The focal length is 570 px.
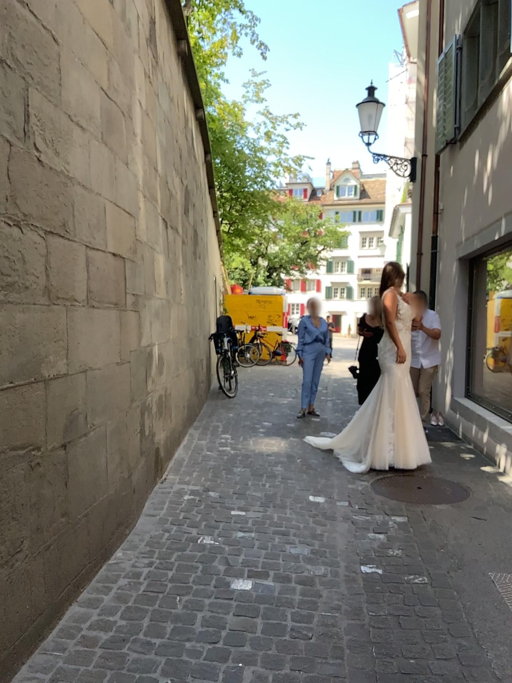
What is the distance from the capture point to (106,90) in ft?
10.3

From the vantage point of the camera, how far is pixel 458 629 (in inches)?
94.2

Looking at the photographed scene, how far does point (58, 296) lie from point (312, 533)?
6.63ft

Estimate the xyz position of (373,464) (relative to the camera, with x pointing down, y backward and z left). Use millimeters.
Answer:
(1058, -4863, -987)

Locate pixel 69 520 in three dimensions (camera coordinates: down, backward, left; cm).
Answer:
(79, -251, 82)

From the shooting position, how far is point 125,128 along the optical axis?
3.47m

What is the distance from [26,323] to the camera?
7.09ft

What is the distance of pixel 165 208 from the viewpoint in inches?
186

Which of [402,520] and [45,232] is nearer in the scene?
[45,232]

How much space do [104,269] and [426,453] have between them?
10.6 ft

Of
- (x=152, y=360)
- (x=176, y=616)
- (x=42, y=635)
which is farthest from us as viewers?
(x=152, y=360)

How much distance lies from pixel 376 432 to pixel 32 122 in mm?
3643

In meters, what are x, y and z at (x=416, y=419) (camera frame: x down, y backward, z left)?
(0.68, -4.92, -1.37)

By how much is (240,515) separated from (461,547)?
132 centimetres

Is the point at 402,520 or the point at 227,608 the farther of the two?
the point at 402,520

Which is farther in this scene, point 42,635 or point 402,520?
point 402,520

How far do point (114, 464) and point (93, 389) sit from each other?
0.53 m

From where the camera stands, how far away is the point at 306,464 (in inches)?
195

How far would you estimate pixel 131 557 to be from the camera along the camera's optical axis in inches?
116

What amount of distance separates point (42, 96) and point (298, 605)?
245cm

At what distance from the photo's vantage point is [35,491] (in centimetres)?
221

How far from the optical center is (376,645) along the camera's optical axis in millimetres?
2312

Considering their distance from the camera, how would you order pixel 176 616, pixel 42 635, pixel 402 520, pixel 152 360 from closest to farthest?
1. pixel 42 635
2. pixel 176 616
3. pixel 402 520
4. pixel 152 360
